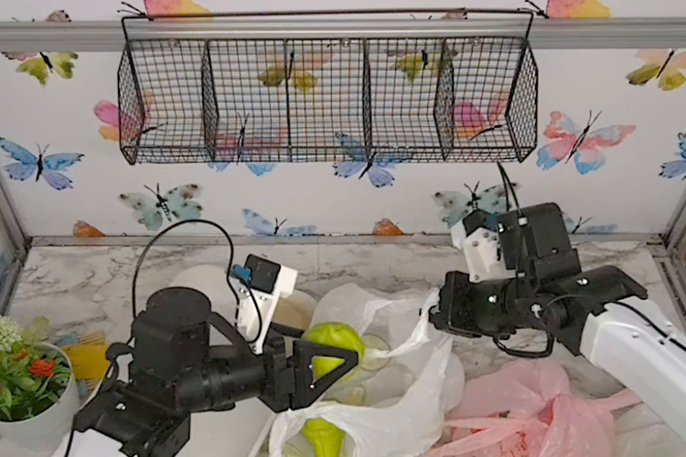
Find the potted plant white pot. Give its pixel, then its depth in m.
(22, 385), 0.854 m
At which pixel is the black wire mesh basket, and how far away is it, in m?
(177, 90), 1.001 m
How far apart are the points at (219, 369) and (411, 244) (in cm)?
65.9
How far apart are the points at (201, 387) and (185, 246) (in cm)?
62.7
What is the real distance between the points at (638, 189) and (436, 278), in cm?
38.2
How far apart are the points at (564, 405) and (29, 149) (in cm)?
90.3
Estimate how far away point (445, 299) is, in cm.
77.0
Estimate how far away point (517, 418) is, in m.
0.861
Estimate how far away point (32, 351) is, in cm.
88.7
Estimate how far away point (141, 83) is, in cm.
99.0
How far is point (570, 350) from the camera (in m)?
0.634
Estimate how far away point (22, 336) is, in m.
0.910
